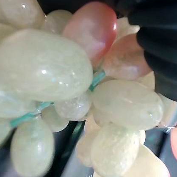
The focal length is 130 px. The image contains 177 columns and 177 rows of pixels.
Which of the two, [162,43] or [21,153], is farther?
[21,153]

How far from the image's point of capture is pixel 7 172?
86 mm

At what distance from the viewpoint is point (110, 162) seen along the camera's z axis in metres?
0.068

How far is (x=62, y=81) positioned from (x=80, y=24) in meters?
0.031

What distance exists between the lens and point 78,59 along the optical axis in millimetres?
64

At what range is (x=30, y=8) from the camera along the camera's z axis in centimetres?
7.8

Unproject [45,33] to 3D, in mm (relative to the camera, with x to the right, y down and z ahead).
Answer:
(-20, -26, 66)

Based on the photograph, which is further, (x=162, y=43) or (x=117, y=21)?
(x=117, y=21)

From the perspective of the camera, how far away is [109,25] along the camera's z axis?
0.068 m

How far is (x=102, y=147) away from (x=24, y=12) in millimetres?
85

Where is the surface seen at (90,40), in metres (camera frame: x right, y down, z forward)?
(0.001, -0.024, 0.067)

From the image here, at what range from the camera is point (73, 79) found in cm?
6.4

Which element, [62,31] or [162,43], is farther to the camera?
[62,31]

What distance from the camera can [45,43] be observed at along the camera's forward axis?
0.064 m

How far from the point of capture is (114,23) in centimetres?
6.8

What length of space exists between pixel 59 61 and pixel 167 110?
59 mm

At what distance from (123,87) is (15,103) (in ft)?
0.173

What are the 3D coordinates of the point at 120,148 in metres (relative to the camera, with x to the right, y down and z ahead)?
(0.017, 0.032, 0.068)

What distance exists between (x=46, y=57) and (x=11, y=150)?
0.184ft

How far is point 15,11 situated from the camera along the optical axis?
0.077 meters

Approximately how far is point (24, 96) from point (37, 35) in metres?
0.029
